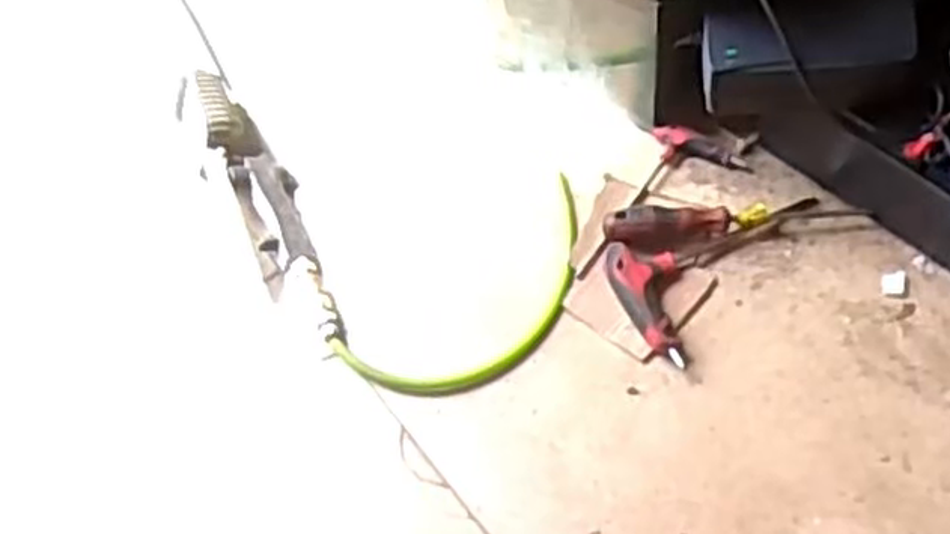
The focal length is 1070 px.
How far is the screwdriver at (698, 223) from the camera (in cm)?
91.8
